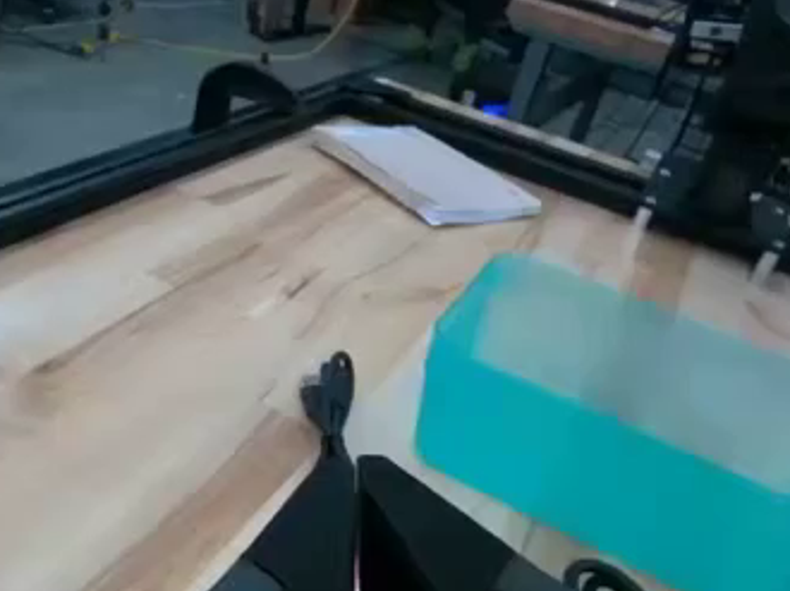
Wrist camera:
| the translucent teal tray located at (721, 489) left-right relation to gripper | right |
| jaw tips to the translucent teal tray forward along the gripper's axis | 161 millimeters |
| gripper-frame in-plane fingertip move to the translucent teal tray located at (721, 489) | right: 156 millimeters and down: 91 millimeters |
